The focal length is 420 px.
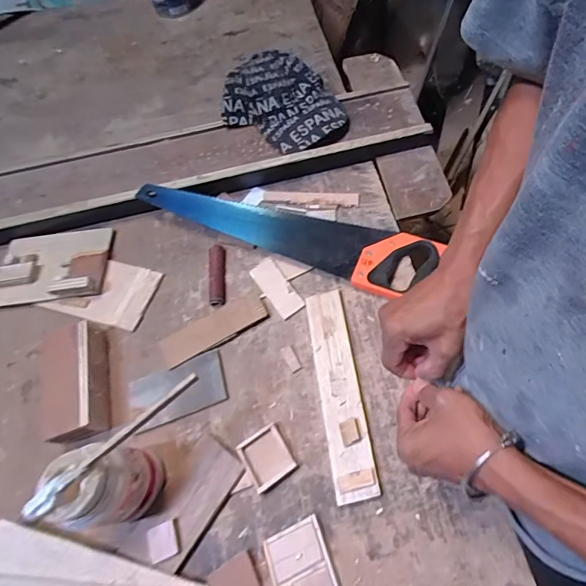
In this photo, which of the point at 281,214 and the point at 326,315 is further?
the point at 281,214

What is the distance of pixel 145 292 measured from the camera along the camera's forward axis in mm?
738

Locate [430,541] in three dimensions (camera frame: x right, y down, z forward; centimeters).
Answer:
(16.8, 28.6, 53.1)

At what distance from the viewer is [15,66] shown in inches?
42.52

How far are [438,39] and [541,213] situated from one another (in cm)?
117.4

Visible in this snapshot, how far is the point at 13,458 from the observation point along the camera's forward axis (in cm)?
68.6

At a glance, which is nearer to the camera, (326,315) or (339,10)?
(326,315)

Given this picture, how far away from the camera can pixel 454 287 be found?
39.2cm

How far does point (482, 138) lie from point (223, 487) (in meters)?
1.18

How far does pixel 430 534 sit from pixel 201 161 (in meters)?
0.69

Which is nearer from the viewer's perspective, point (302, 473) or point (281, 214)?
point (302, 473)

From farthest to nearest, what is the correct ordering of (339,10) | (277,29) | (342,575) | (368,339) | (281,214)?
(339,10) > (277,29) > (281,214) > (368,339) > (342,575)

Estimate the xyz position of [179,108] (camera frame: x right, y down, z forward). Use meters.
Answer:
(-0.238, -0.406, 0.917)

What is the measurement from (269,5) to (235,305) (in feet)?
2.71

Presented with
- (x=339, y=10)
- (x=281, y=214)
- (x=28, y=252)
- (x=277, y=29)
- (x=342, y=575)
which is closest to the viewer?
(x=342, y=575)

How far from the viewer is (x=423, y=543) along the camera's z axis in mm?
533

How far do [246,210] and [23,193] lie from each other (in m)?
0.45

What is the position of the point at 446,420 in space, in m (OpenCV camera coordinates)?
(0.138, 0.109, 0.378)

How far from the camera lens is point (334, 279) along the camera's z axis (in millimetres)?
679

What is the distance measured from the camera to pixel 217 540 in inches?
23.11

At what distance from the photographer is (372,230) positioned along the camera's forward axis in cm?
68.1

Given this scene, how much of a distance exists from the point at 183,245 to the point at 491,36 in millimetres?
598

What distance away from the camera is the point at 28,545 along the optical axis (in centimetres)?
61.0
